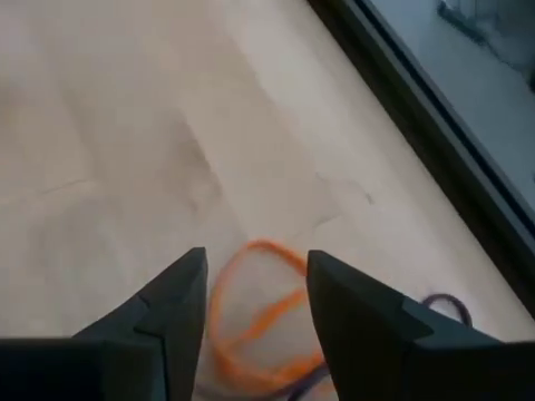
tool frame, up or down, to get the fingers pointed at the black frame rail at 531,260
Go down.
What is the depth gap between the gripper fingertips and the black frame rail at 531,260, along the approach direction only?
About 0.05m, forward only.
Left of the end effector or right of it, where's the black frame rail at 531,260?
Looks like right.
